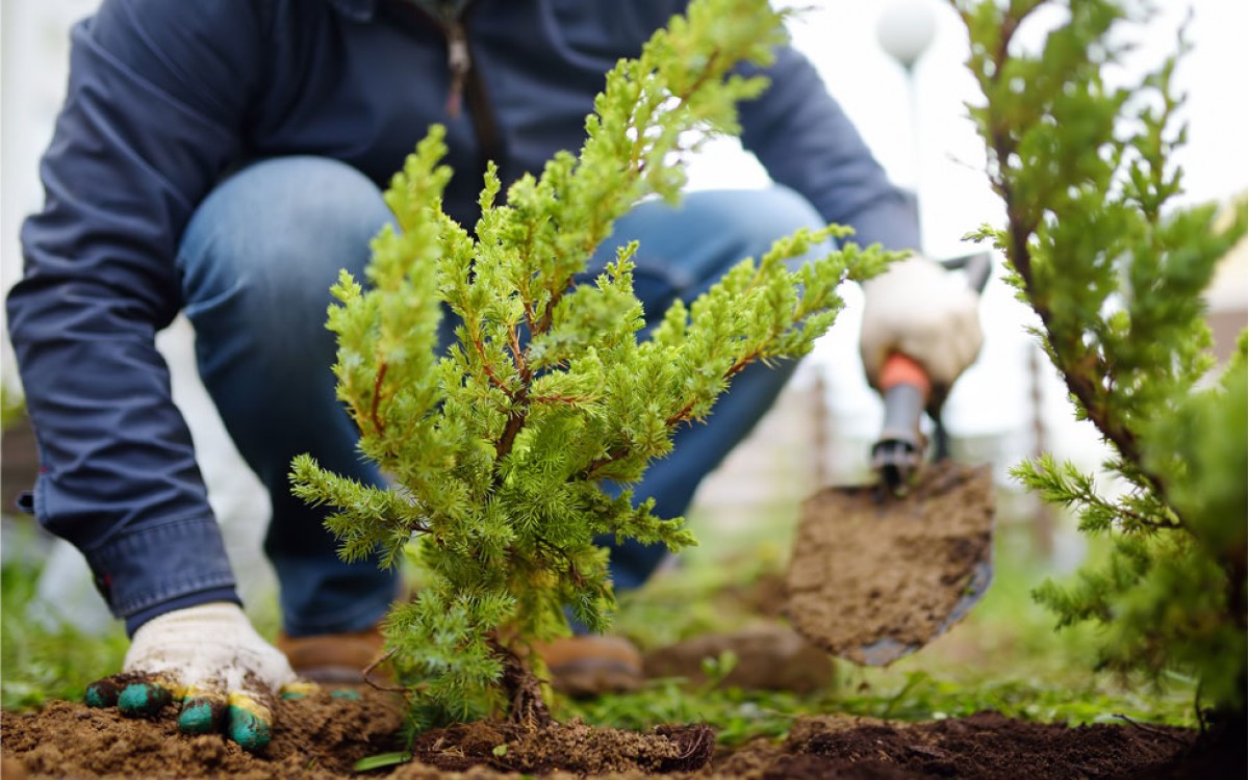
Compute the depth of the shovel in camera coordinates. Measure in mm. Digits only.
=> 982
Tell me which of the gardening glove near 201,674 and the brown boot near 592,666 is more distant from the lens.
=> brown boot
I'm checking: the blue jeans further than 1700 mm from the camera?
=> No
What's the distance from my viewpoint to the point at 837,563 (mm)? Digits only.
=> 985
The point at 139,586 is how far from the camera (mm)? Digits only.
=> 789
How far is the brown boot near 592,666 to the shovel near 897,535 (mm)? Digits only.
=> 268
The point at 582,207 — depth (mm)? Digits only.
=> 597
